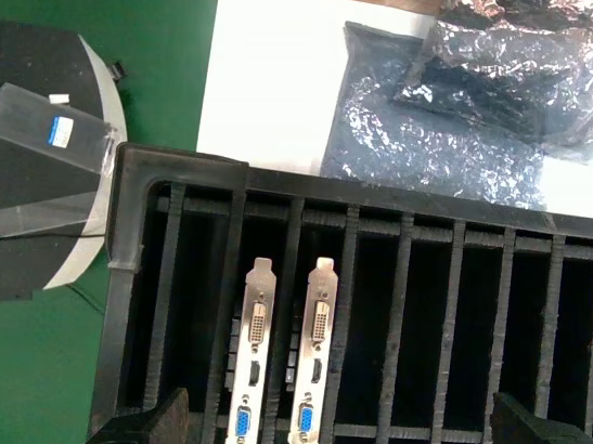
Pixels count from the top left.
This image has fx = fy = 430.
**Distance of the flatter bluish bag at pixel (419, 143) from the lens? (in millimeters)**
409 mm

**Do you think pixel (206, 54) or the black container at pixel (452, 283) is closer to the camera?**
The black container at pixel (452, 283)

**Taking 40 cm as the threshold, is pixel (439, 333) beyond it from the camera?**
No

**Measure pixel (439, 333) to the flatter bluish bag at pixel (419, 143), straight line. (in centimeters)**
19.2 cm

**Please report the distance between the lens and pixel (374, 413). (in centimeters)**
30.1 cm

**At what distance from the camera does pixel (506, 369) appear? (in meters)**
0.330 m

